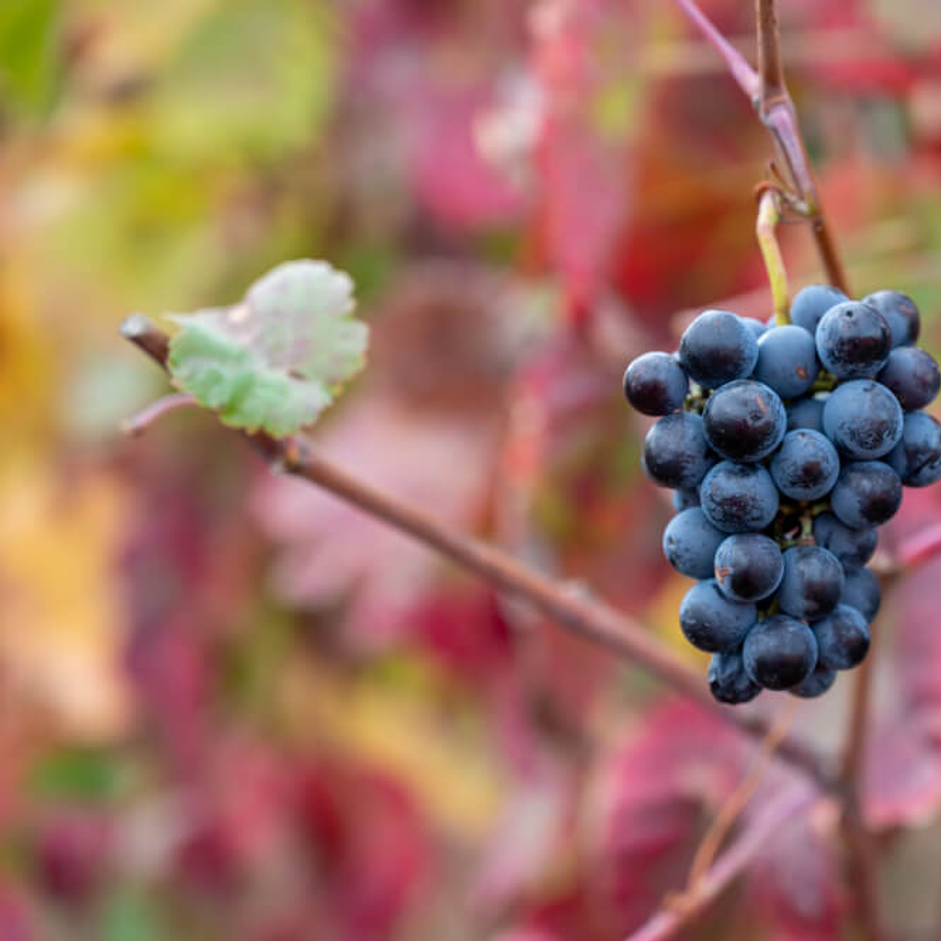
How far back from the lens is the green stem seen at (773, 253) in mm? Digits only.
271
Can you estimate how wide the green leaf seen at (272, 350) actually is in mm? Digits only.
32
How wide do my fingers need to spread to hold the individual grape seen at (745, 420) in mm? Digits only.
12
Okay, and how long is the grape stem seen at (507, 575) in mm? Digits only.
164
